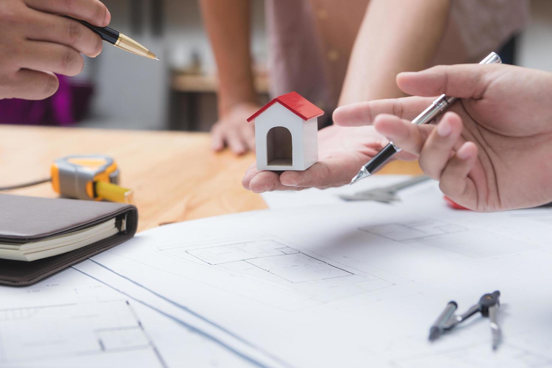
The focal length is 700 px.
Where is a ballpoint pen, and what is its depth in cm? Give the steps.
Location: (419, 121)
Opposite edges: (352, 184), (497, 55)
Size in pixels = √((497 - 352)² + (184 - 55)²) = 194 px
Physical size ≈ 14.0 cm
Distance = focal length × physical size / size in pixels = 700 × 14.0 / 194 = 50.5 cm
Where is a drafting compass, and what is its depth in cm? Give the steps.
Location: (455, 319)
Opposite edges: (431, 326), (497, 311)
Size in pixels = √((497 - 431)² + (326 - 311)²) = 68 px
Physical size ≈ 4.1 cm
Distance = focal length × physical size / size in pixels = 700 × 4.1 / 68 = 42.2 cm
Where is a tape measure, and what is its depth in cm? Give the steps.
Location: (89, 178)
Opposite edges: (50, 170), (132, 191)
Size in pixels = √((132 - 50)² + (191 - 170)²) = 85 px
Physical size ≈ 7.9 cm
Distance = focal length × physical size / size in pixels = 700 × 7.9 / 85 = 65.1 cm
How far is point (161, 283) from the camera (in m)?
0.471
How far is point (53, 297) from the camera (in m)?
0.451
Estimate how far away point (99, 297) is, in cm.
45.3
